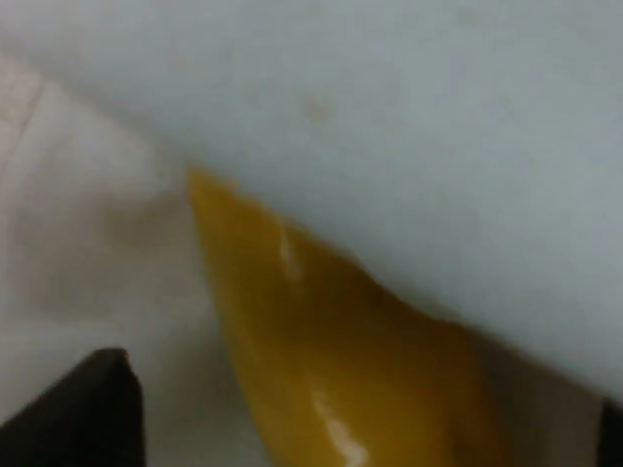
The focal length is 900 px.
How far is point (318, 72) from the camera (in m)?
0.131
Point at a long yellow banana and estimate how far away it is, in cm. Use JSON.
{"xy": [360, 376], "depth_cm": 12.5}
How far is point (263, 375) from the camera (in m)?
0.129
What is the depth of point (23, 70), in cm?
15.3
